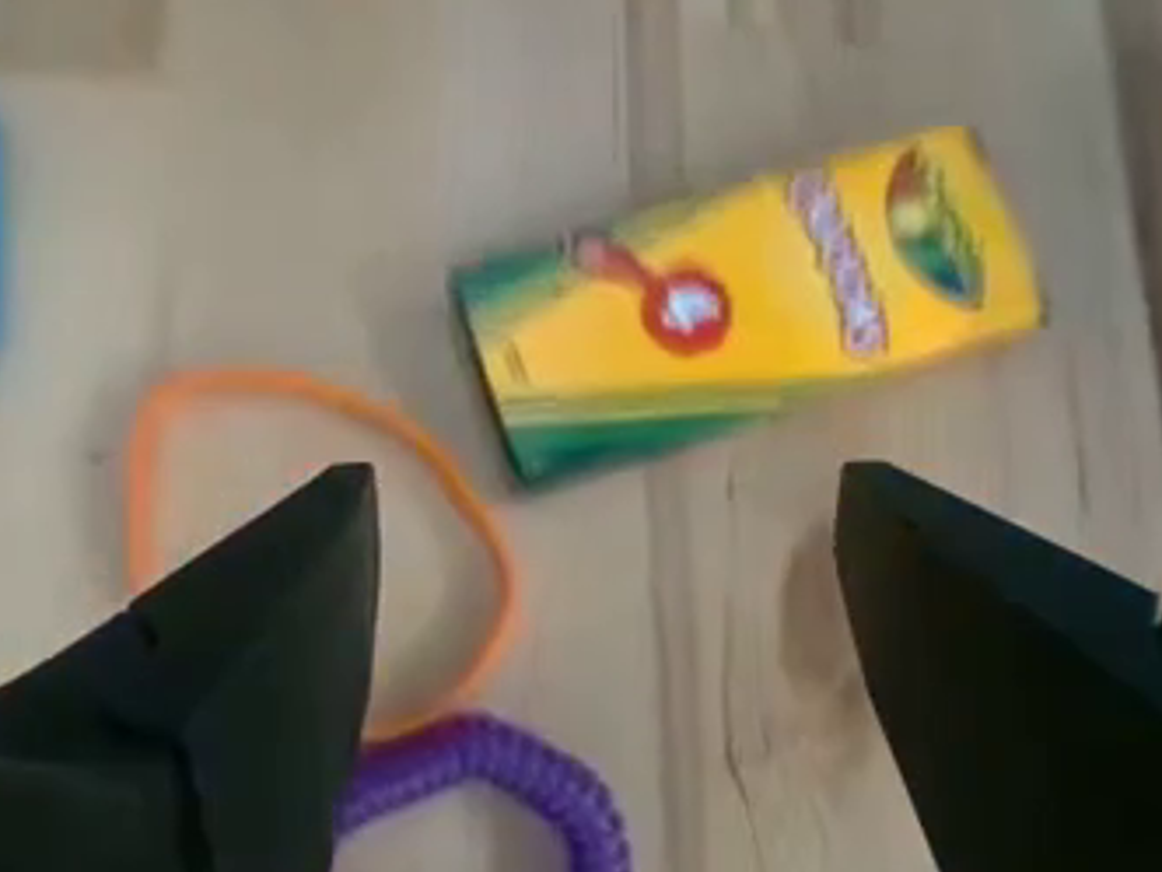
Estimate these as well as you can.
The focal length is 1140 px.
**Before I do anything, I need to know how wide the yellow crayon packet is.
(A) 1.4 inches
(B) 2.8 inches**
(A)

**What's the physical length of the yellow crayon packet?
(A) 7.6 inches
(B) 3.8 inches**
(B)

**Please compute the straight-line distance between the yellow crayon packet at x=743, y=309 and the purple coil at x=502, y=817.
(A) 22.3 inches
(B) 6.4 inches
(C) 3.5 inches
(D) 12.0 inches**
(C)

